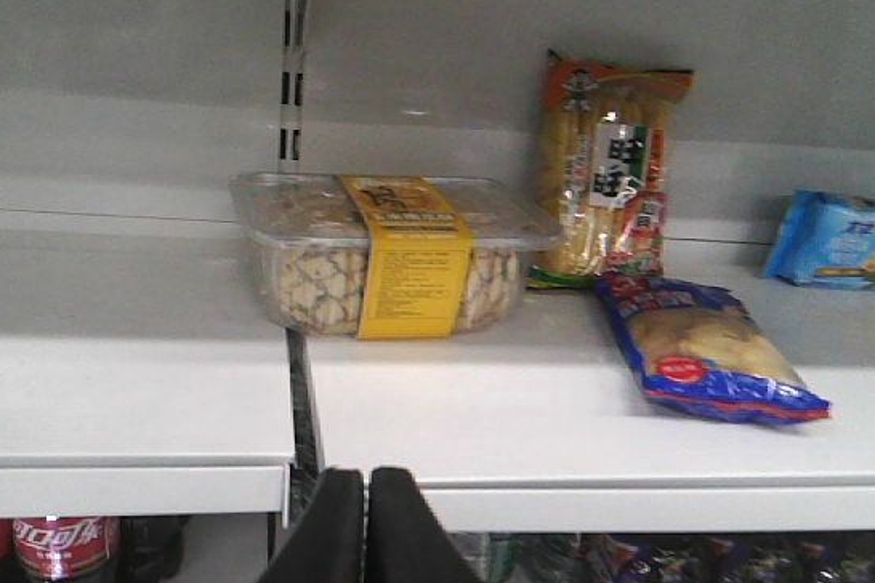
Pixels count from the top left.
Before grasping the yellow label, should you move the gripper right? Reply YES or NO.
YES
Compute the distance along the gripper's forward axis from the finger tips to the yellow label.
17.1 inches
